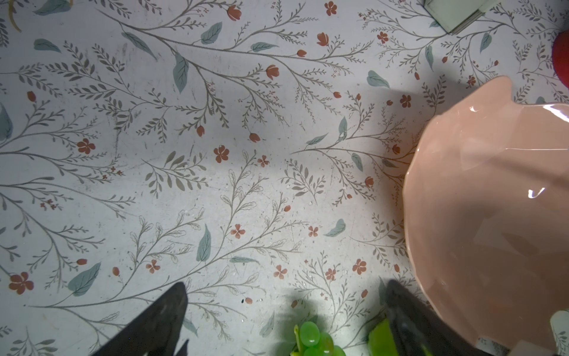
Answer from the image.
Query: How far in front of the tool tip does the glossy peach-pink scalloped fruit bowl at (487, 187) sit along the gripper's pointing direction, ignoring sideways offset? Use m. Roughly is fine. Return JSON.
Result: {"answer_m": 0.15}
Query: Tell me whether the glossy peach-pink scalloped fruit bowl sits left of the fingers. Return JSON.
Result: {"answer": false}
